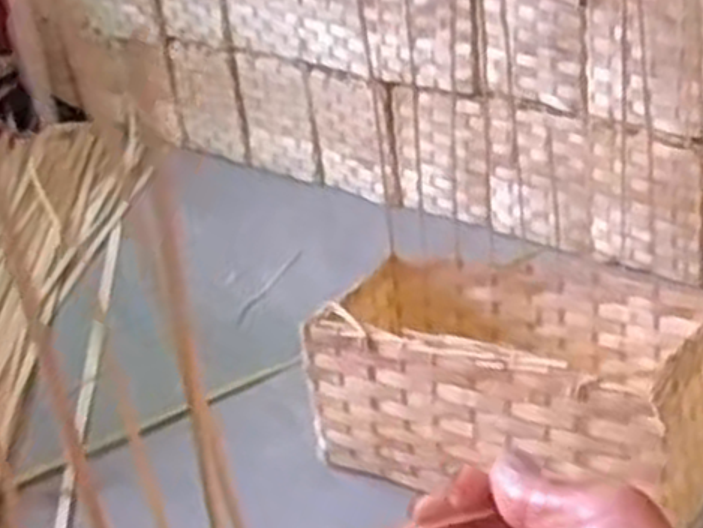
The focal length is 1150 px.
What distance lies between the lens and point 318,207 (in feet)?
6.733

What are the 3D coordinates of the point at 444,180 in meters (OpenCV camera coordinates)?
(0.147, -0.131, 1.821)

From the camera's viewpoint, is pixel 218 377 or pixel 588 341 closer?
pixel 588 341

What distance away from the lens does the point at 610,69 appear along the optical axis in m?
1.560

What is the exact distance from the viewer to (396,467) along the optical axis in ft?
4.236

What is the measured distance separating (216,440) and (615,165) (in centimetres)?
67.5

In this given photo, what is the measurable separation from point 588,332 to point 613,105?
40.3 cm

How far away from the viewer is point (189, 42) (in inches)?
85.30

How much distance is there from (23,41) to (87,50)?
21.7 centimetres

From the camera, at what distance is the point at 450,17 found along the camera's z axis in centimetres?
170.7

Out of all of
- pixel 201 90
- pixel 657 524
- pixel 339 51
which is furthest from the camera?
pixel 201 90

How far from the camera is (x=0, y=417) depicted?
1.488 metres

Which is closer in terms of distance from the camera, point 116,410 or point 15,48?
point 116,410

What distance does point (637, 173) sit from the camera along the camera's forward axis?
5.197 ft

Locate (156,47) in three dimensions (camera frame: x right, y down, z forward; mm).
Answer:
(-371, -412, 2234)

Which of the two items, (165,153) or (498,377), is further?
(165,153)

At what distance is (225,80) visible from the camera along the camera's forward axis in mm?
2133

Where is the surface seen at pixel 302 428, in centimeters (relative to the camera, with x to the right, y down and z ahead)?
(-6.1, 20.4, 142.7)

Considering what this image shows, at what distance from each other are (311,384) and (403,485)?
0.511ft

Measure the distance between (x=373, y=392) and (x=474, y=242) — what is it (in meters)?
0.614

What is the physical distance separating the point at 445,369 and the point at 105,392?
1.821 ft

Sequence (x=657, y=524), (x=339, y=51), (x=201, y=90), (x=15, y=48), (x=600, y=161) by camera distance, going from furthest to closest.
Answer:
(x=15, y=48) → (x=201, y=90) → (x=339, y=51) → (x=600, y=161) → (x=657, y=524)

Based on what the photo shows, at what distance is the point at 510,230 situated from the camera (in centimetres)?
177.3
